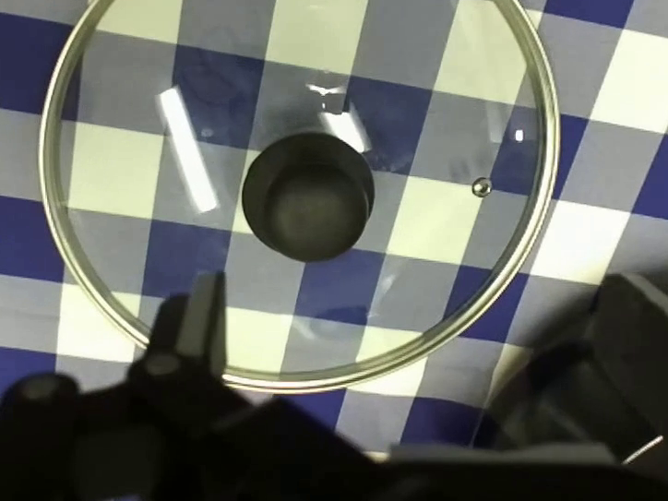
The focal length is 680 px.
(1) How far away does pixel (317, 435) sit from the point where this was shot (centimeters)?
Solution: 9.3 cm.
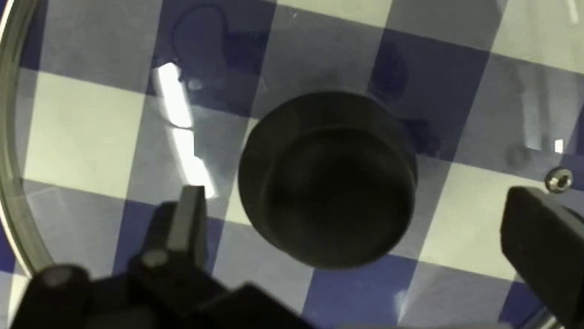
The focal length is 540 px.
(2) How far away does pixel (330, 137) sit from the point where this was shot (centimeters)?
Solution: 16.4 cm.
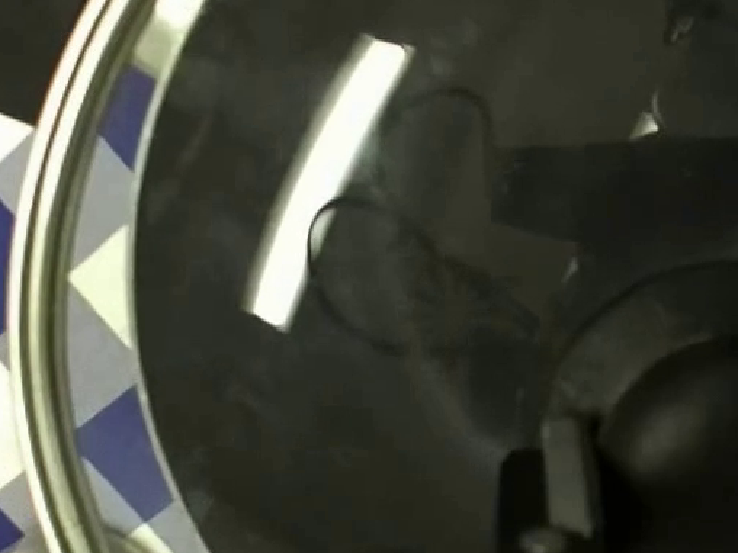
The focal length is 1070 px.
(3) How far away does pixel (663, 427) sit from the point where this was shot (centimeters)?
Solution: 14.8 cm.
